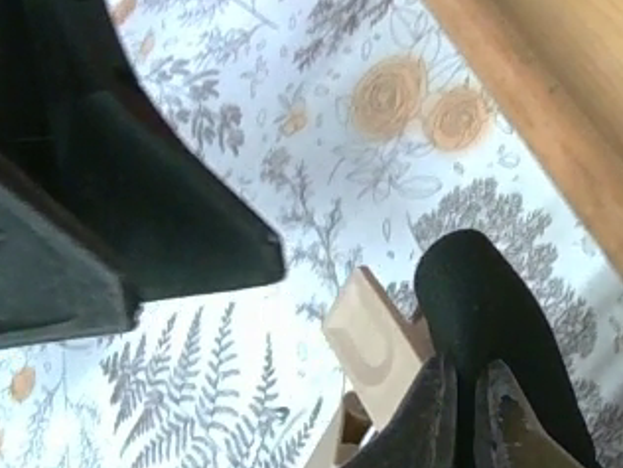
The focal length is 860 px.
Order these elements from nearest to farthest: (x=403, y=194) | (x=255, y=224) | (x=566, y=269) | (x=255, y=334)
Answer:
(x=255, y=224) → (x=566, y=269) → (x=403, y=194) → (x=255, y=334)

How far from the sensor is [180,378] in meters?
0.388

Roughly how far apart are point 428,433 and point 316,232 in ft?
0.848

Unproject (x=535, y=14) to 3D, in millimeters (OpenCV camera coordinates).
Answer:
(83, -82, 312)

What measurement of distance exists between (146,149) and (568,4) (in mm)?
163

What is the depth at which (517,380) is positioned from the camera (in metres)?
0.134

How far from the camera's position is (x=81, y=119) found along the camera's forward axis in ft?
0.823

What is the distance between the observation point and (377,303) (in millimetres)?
178

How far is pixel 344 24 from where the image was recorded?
393 mm

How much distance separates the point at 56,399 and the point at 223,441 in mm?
124

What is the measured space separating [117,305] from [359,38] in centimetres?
23.4

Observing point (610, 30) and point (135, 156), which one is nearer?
point (135, 156)

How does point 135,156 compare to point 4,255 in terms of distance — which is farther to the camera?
point 135,156

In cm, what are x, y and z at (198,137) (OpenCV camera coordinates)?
(-5.3, -4.7, 43.9)

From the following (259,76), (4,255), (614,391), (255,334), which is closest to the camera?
(4,255)

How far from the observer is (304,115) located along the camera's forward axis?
390mm

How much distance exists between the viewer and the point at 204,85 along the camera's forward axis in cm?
45.0

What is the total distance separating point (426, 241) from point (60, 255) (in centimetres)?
16.2

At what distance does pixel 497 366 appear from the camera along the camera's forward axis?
133 mm

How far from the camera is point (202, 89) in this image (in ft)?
1.480

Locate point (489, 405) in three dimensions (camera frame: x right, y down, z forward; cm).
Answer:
(2.4, 2.3, 11.4)

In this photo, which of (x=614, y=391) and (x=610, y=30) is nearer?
(x=614, y=391)

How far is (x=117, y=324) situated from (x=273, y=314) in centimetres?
18.3
